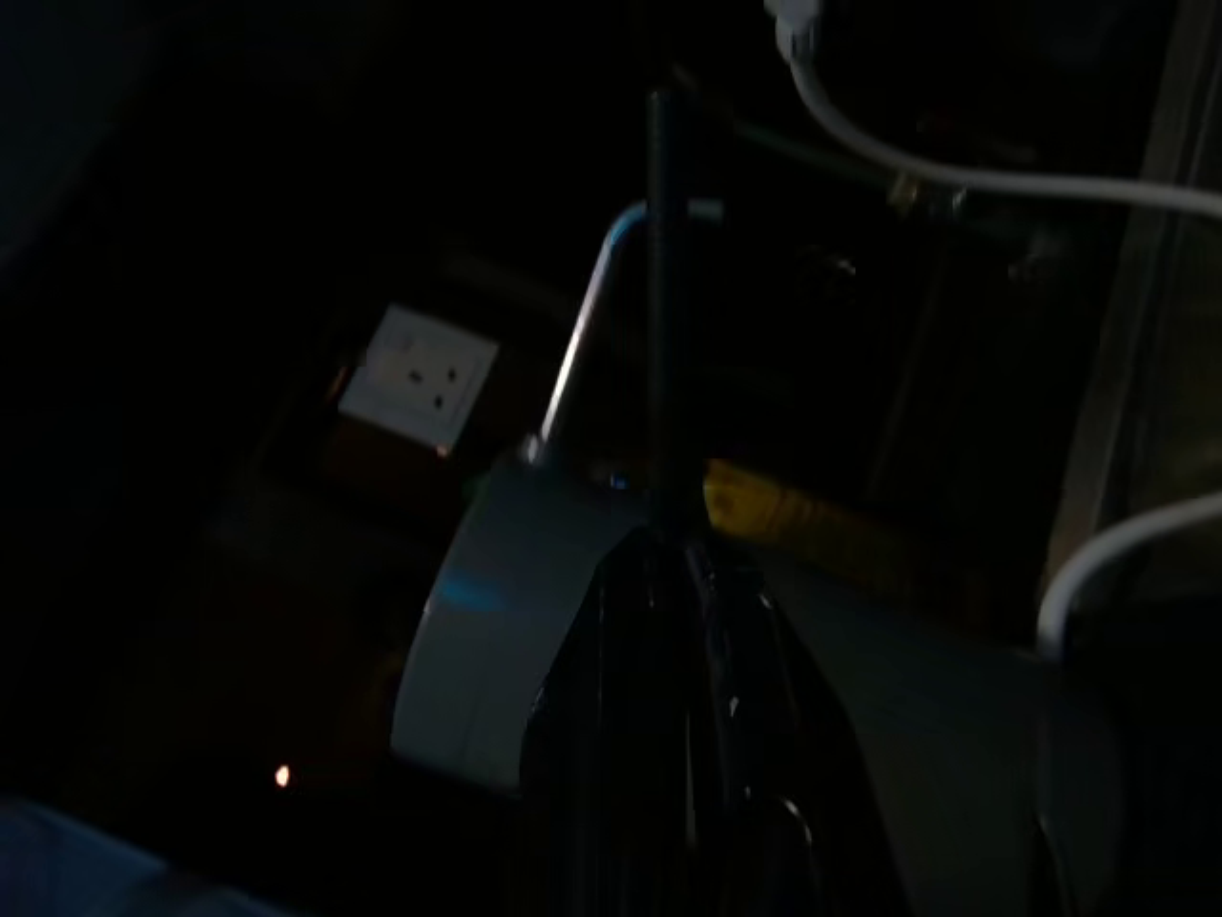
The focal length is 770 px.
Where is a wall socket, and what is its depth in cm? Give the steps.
Position in the image: (417, 383)
Edges: (395, 431), (442, 322)
Apparent span = √((442 − 395)² + (431 − 322)²) = 119 px
True span ≈ 8.2 cm
Depth = focal length × true span ÷ apparent span = 770 × 8.2 ÷ 119 = 53.1 cm
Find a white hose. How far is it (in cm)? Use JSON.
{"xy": [1114, 543], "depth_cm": 33.8}
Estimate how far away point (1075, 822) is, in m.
0.250
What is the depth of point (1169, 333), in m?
0.409
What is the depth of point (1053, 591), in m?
0.337
